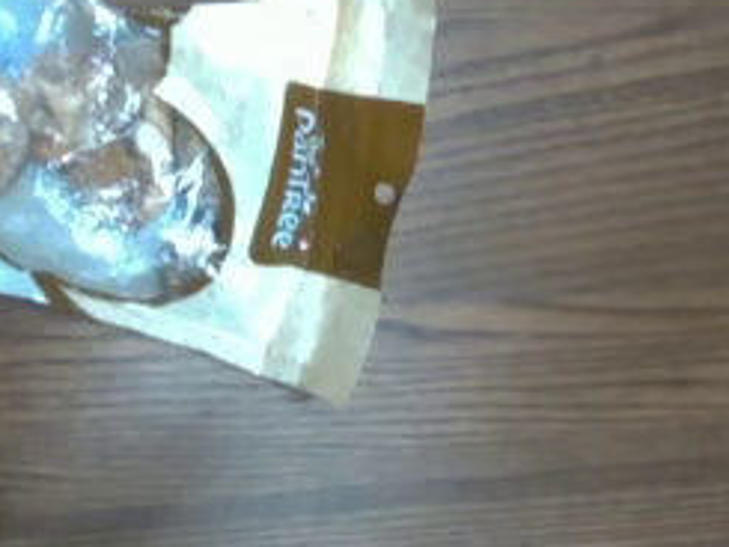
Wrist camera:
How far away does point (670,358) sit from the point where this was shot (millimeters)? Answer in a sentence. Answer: Point (670,358) is at a depth of 429 mm.
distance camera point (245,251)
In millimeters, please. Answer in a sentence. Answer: In this image, the depth of point (245,251) is roughly 362 mm.
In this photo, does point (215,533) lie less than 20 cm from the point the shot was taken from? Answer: no
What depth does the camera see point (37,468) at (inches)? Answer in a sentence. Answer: The distance from the camera to point (37,468) is 14.1 in.
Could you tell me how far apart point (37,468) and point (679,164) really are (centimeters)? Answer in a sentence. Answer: A string stretched from point (37,468) to point (679,164) would measure 29.9 cm.
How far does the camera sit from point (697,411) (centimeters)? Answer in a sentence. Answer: From the viewpoint of this photo, point (697,411) is 43.0 cm away.
